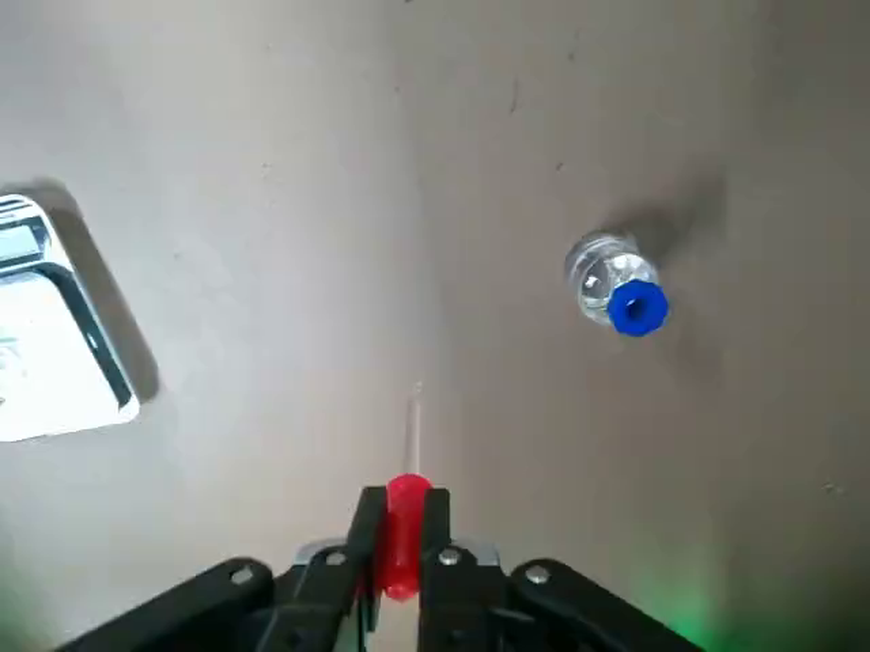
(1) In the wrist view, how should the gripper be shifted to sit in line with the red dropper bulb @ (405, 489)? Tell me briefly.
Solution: Shift it 0.0 centimetres left and 1.0 centimetres up.
